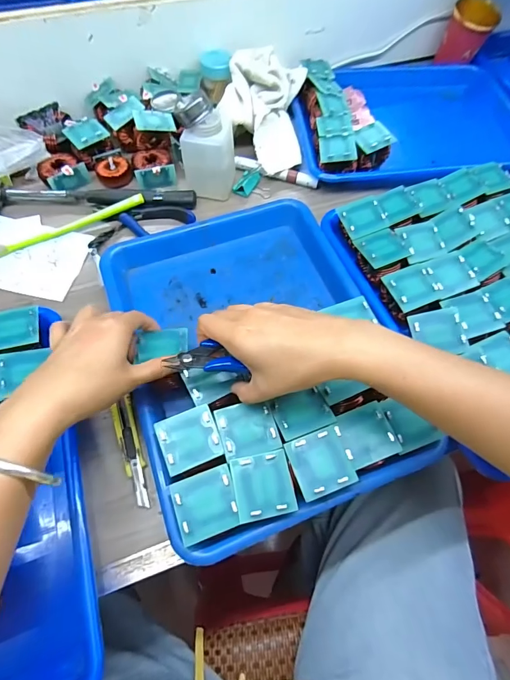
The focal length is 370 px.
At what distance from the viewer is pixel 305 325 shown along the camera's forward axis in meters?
0.260

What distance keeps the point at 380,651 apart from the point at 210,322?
0.377 metres

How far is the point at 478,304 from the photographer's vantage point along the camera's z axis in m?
0.365

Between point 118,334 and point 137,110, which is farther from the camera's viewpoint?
point 137,110

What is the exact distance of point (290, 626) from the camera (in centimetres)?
46.6

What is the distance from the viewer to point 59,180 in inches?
18.86

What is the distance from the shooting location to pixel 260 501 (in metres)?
0.278

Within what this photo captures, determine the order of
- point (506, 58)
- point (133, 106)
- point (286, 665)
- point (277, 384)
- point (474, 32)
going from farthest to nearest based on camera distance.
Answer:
point (506, 58)
point (474, 32)
point (133, 106)
point (286, 665)
point (277, 384)

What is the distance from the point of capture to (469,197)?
436mm

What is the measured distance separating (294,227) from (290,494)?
309mm

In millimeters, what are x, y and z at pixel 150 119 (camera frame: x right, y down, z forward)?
(-136, -286, 485)

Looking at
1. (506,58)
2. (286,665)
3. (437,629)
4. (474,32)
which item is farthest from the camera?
(506,58)

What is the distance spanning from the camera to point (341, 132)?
1.596 feet

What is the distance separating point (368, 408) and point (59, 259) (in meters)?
0.389

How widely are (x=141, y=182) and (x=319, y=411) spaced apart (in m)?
0.379

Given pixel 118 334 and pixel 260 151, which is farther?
pixel 260 151

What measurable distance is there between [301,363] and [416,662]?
34.5 cm

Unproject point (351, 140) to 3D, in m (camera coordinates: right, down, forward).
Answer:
(0.127, -0.261, 0.483)

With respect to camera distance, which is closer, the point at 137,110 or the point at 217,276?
the point at 217,276

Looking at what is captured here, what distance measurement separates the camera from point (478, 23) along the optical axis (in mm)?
598

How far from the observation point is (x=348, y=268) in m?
0.408

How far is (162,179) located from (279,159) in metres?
0.161

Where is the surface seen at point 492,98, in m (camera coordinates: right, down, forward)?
(0.390, -0.395, 0.601)
